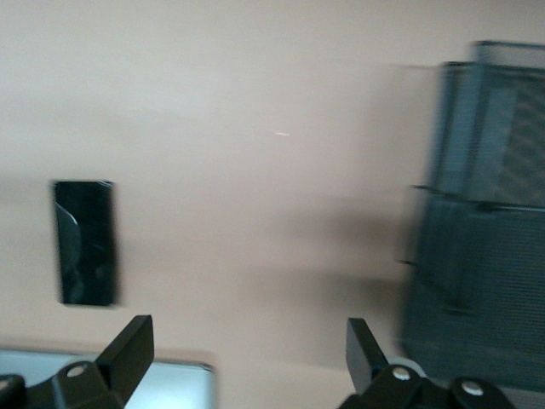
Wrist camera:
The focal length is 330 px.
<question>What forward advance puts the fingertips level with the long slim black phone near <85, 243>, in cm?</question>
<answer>approx. 24.5cm</answer>
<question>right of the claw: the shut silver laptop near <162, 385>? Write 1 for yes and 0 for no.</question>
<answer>0</answer>
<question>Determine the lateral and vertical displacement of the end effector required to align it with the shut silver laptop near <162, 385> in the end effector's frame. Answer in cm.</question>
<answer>13.3cm left; 20.3cm down</answer>
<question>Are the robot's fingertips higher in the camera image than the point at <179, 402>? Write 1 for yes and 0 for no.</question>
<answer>1</answer>
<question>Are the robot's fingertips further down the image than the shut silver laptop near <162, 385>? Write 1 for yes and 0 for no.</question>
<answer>0</answer>
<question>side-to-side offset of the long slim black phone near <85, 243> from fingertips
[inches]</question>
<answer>8.7in left</answer>
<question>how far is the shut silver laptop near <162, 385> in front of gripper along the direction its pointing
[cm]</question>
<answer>approx. 24.1cm</answer>
